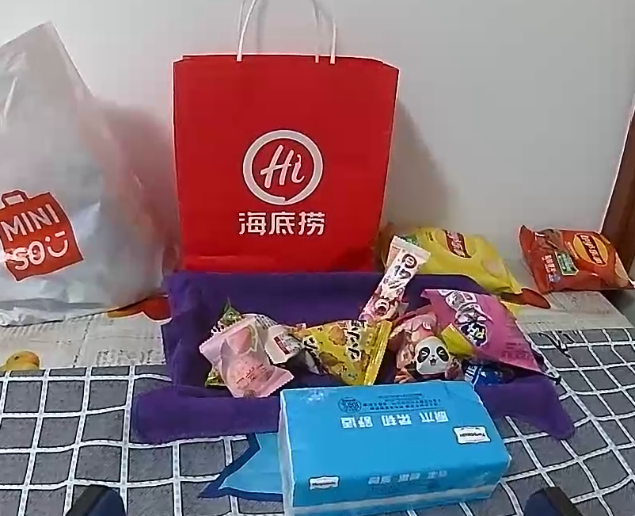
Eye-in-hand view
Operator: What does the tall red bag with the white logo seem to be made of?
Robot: It seems to be made of stiff paper.
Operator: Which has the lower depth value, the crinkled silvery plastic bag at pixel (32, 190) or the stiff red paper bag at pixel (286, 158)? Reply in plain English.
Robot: Pretty sure it's the crinkled silvery plastic bag.
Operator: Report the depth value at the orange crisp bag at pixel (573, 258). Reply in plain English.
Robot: Approximately 66.7 centimeters.
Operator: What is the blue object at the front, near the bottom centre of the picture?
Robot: A pack of tissues
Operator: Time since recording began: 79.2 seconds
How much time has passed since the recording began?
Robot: 79.2 seconds have passed since the recording began.
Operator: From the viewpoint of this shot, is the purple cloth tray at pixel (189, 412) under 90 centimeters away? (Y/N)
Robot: Y
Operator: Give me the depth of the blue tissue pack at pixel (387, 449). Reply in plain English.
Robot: That's 29.9 centimeters.
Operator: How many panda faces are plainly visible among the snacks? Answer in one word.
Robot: One
